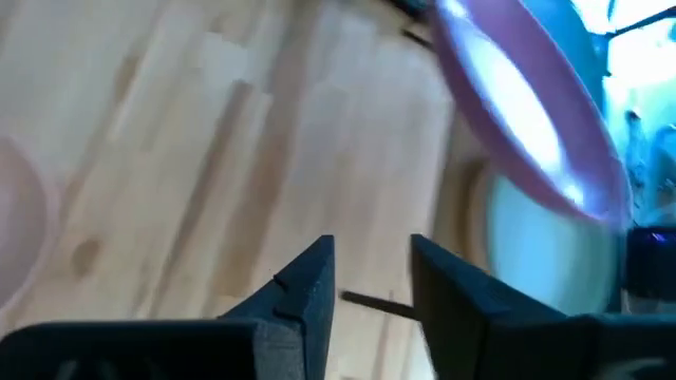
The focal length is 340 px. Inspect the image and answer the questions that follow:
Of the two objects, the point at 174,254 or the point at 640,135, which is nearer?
the point at 174,254

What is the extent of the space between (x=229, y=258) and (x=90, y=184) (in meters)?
0.14

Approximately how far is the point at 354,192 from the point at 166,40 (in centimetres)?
27.0

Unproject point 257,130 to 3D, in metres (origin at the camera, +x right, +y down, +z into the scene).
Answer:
(-0.099, -0.069, 0.391)

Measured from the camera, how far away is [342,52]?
460 mm

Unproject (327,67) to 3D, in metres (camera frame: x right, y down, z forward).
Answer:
(-0.021, -0.162, 0.446)

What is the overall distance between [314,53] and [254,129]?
0.13 m

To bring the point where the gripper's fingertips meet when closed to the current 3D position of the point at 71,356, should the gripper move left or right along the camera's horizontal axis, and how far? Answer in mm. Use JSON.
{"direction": "left", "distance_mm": 39}

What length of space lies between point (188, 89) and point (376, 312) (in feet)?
1.13

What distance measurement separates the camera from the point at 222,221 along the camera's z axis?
0.36 meters

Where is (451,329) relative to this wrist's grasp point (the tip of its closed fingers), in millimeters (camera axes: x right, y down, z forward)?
(13, 13, -33)

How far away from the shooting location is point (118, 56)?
1.093 feet

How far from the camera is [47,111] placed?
30.1cm

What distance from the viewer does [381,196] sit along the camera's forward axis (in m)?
0.46

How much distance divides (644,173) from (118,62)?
3534 millimetres

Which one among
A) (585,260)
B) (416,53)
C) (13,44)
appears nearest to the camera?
(13,44)

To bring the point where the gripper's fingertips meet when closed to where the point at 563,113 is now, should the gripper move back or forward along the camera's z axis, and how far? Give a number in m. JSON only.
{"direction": "forward", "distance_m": 0.162}

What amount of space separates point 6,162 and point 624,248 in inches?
127.77

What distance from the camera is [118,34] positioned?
335 millimetres

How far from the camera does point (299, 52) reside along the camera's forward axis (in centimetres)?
42.9

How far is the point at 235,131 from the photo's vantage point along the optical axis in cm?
37.9

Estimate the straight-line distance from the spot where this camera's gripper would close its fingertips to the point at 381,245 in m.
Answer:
0.35

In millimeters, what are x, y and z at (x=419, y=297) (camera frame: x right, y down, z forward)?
(21, 30, 96)

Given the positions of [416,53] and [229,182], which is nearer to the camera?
[229,182]

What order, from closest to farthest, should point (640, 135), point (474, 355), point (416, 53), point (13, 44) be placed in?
1. point (474, 355)
2. point (13, 44)
3. point (416, 53)
4. point (640, 135)

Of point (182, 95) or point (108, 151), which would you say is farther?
point (182, 95)

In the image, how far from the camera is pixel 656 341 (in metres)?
0.04
